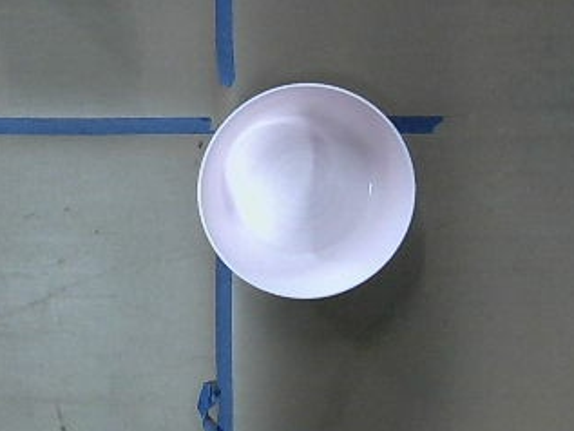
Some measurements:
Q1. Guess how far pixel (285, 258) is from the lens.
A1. 502 millimetres, roughly.

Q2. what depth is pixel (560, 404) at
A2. The camera is 536 millimetres from pixel (560, 404).

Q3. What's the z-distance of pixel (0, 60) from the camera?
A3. I'd estimate 485 millimetres.

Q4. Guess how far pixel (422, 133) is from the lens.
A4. Pixel (422, 133) sits about 504 millimetres away.

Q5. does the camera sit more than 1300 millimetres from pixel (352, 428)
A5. No.

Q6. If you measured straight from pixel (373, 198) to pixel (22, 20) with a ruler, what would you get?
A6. 231 millimetres

